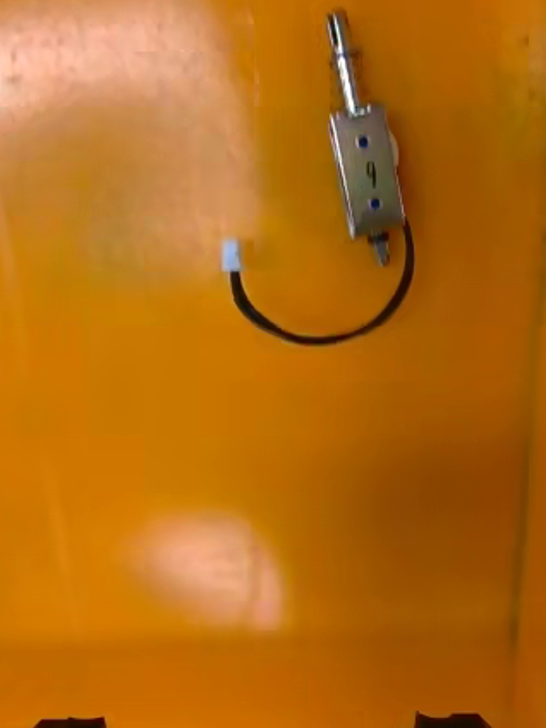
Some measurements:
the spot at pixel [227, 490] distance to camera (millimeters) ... 212
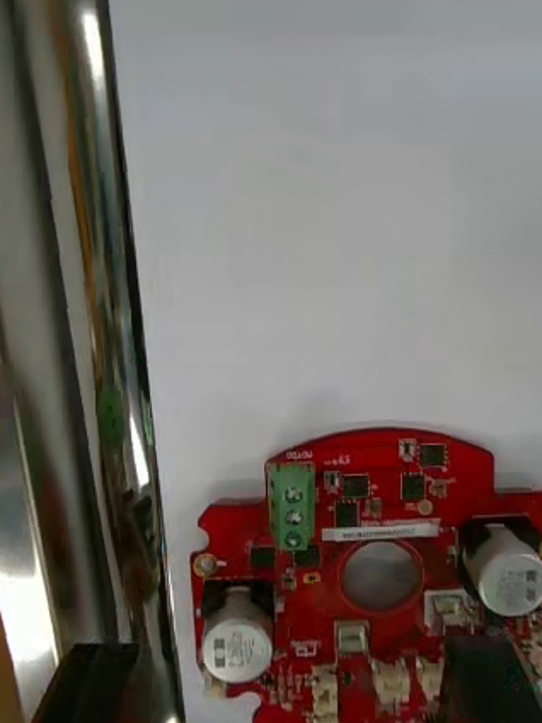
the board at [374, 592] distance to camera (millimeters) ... 165
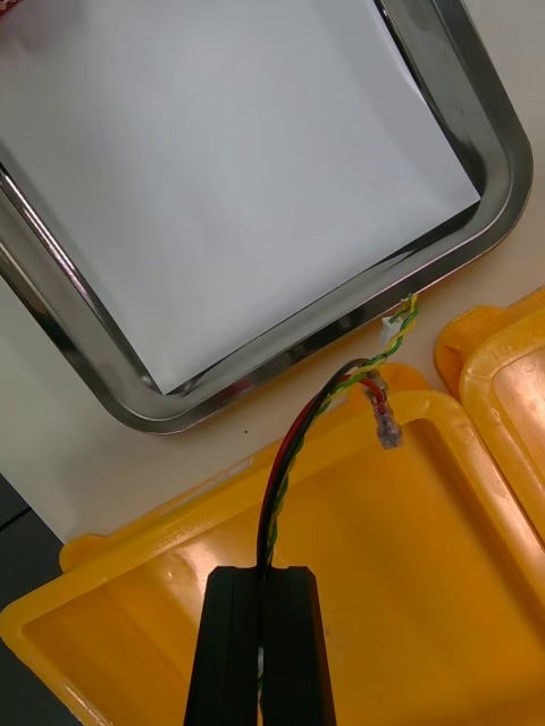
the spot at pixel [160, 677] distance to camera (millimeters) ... 343
